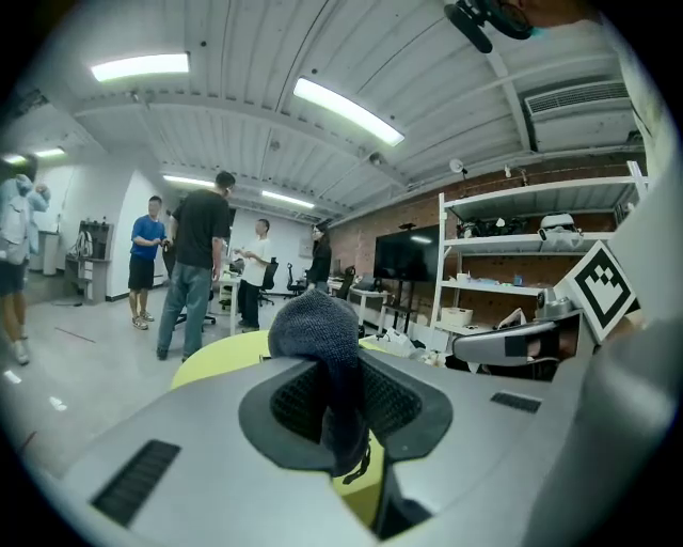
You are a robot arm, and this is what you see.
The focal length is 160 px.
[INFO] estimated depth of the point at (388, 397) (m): 0.07
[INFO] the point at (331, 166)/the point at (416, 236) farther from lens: point at (331, 166)
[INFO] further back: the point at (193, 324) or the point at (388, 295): point at (388, 295)
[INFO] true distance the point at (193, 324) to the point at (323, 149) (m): 3.00
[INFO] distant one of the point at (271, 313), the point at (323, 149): point at (271, 313)
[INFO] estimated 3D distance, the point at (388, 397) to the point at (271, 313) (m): 3.76
